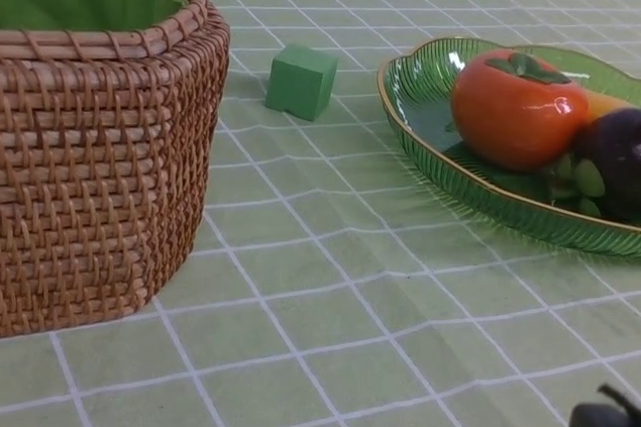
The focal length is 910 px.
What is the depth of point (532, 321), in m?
0.432
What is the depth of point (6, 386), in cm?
35.0
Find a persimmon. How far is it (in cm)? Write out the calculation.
Pixel: (521, 107)
Edge pixels: (458, 73), (568, 147)
Apparent size = √((568 − 458)² + (147 − 73)²) = 133 px
True size ≈ 8.1 cm
Distance from the camera = focal length × true size ÷ apparent size = 910 × 8.1 ÷ 133 = 55.4 cm
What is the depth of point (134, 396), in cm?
35.6
